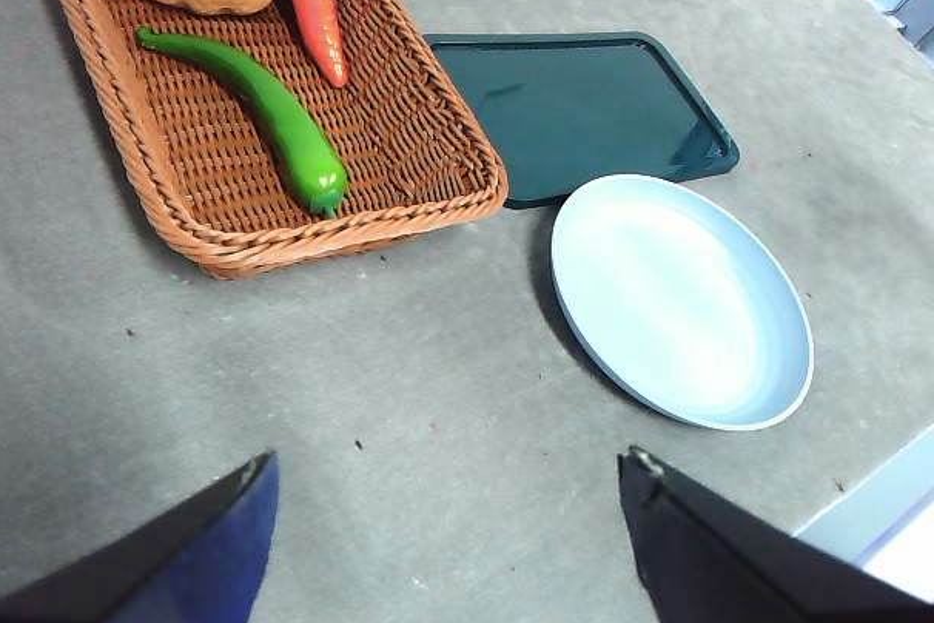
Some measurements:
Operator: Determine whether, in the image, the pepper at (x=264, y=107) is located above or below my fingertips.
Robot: Above
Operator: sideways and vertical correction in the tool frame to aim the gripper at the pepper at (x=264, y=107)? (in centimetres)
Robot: 10.6 centimetres left / 5.1 centimetres up
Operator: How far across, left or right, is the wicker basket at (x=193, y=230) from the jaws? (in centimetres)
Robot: 11.3 centimetres left
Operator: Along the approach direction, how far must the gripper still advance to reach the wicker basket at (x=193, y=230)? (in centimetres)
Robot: Roughly 18.7 centimetres
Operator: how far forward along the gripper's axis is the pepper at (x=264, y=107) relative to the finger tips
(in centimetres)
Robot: Roughly 29.9 centimetres
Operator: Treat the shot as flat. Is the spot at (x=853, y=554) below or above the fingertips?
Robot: Below
